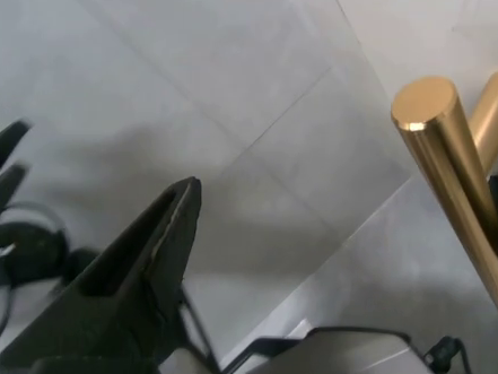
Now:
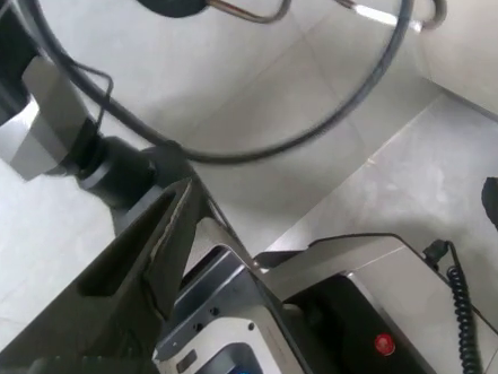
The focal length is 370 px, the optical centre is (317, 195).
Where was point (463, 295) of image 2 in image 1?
out of view
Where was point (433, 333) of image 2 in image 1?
out of view
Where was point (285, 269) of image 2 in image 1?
[281, 362]
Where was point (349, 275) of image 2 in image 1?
out of view
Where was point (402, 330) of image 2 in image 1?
out of view
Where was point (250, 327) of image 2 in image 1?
out of view
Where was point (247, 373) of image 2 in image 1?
out of view
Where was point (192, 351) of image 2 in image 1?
out of view
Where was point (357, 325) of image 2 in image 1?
out of view
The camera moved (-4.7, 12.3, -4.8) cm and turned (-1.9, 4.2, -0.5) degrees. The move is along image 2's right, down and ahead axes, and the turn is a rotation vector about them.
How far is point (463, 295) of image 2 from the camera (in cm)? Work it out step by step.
In image 1: out of view, so can't triangulate
Estimated depth ≈ 52.7 cm
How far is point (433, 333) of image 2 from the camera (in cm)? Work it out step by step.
In image 1: out of view, so can't triangulate
Estimated depth ≈ 51.1 cm
